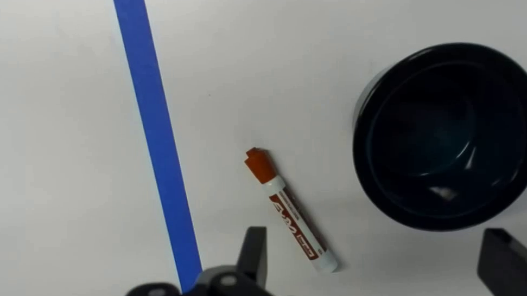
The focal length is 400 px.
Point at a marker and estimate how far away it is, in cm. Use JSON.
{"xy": [259, 163], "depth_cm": 30.8}
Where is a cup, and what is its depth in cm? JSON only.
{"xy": [457, 130], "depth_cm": 28.7}
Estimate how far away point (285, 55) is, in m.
0.294
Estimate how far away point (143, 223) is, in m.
0.347
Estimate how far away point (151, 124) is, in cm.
31.9
